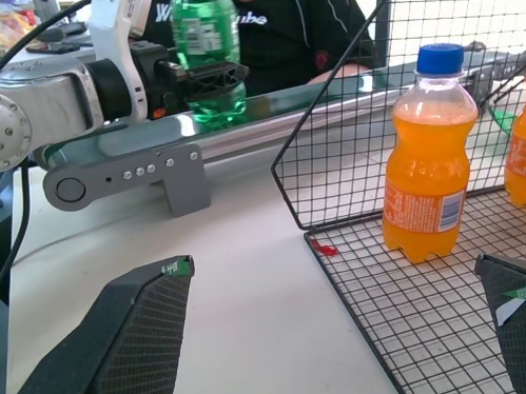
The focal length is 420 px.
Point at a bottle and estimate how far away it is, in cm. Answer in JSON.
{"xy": [435, 113], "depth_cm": 27.7}
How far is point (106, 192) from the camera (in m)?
0.369
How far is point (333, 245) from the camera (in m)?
0.361
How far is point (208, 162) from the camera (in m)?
0.425
